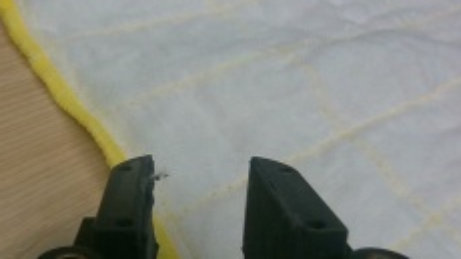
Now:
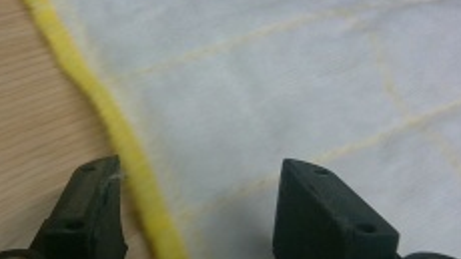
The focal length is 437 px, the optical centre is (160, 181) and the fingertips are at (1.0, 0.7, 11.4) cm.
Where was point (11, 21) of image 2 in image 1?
[11, 67]
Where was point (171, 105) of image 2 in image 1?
[152, 130]
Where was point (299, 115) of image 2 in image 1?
[255, 133]
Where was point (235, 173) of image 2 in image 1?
[208, 181]
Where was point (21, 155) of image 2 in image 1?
[32, 177]
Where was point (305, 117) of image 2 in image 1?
[259, 134]
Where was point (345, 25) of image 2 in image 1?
[286, 59]
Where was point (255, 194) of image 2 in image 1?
[224, 197]
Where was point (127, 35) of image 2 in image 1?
[110, 75]
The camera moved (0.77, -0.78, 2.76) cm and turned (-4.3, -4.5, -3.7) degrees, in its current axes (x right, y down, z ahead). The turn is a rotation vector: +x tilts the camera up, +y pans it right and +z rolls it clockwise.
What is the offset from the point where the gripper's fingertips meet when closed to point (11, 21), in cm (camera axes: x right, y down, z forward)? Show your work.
Match in image 1: (11, 67)
Lens distortion: small
Corrected for the turn = (11, 67) rotated by (4.3, 4.5, 3.7) degrees = (54, 26)
Parallax in x = 54 - 11 = 43 px
Pixels from centre = 54 - 160 = -106 px
Depth = (focal length * move right - pixels from centre * move ahead) / parallax = (437 * 0.77 - (-106) * 2.76) / 43 = (336.49 - (-292.56)) / 43 = 629.05 / 43 = 14.6 cm
Right of the camera = (x - centre x) * depth / focal length = (11 - 160) * 14.6 / 437 = -5.0 cm
Down from the camera = (y - centre y) * depth / focal length = (21 - 181) * 14.6 / 437 = -5.3 cm
Offset = (right, down, depth) - fingertips = (-5.0, -5.3, 14.6) - (1.0, 0.7, 11.4) = (-6.0, -6.0, 3.2) cm
Would the fingertips close on that exact spot? no
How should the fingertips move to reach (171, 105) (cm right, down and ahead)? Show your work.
Match in image 1: (152, 130)
Lens distortion: small
Corrected for the turn = (152, 130) rotated by (4.3, 4.5, 3.7) degrees = (191, 97)
Parallax in x = 191 - 171 = 20 px
Pixels from centre = 191 - 160 = 31 px
Depth = (focal length * move right - pixels from centre * move ahead) / parallax = (437 * 0.77 - 31 * 2.76) / 20 = (336.49 - 85.56) / 20 = 250.93 / 20 = 12.5 cm
Right of the camera = (x - centre x) * depth / focal length = (171 - 160) * 12.5 / 437 = 0.3 cm
Down from the camera = (y - centre y) * depth / focal length = (105 - 181) * 12.5 / 437 = -2.2 cm
Offset = (right, down, depth) - fingertips = (0.3, -2.2, 12.5) - (1.0, 0.7, 11.4) = (-0.7, -2.9, 1.1) cm
Would the fingertips close on that exact spot? no
